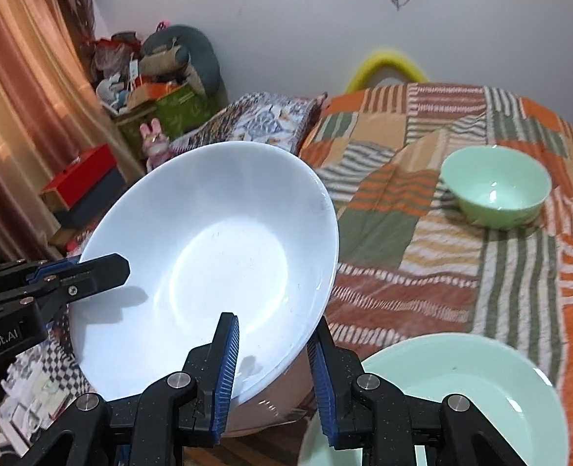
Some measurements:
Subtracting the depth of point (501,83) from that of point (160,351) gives -89 cm.
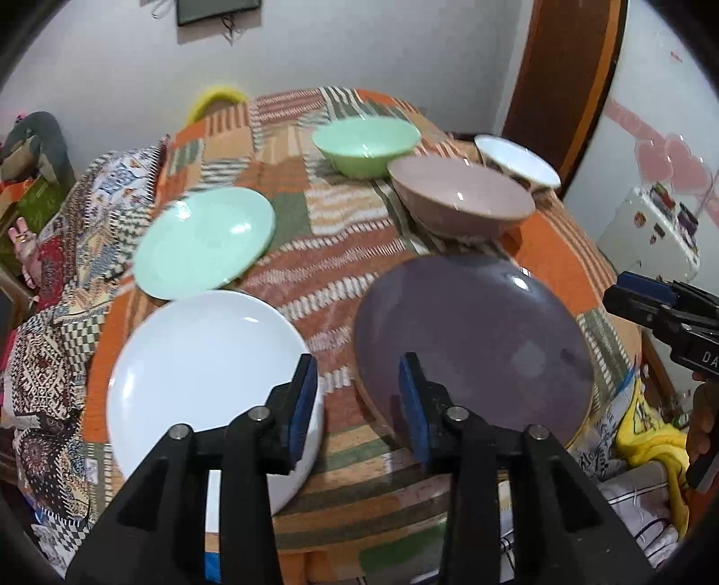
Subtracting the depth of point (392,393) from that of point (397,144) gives 20 cm.
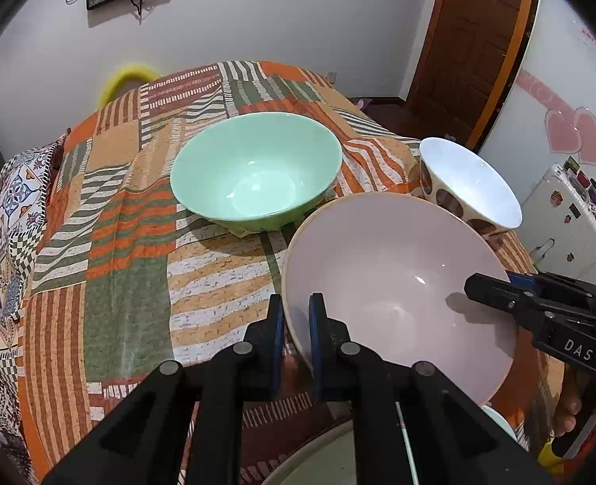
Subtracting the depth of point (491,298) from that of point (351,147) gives 15 cm.
